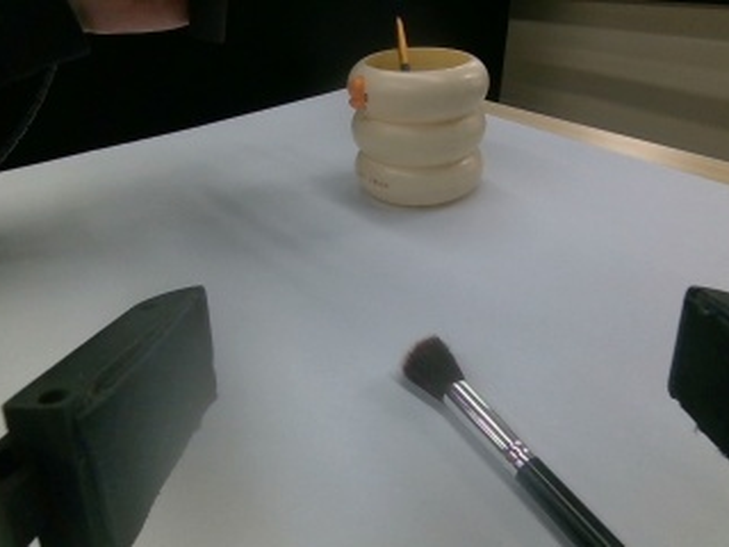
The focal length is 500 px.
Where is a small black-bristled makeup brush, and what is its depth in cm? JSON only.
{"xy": [433, 370], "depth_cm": 22.3}
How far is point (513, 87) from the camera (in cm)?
168.1
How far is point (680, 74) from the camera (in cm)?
132.0
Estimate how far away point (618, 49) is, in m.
1.396
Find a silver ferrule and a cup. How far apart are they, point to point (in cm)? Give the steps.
Silver ferrule: pixel (463, 397), depth ~ 21.1 cm
Cup: pixel (420, 119), depth ~ 33.5 cm
Offset in the image plane ~ 15.7 cm
Depth offset = 33.5 - 21.1 = 12.4 cm
Distance = sqrt(offset in the image plane**2 + depth offset**2) = sqrt(15.7**2 + 12.4**2) = 20.0 cm
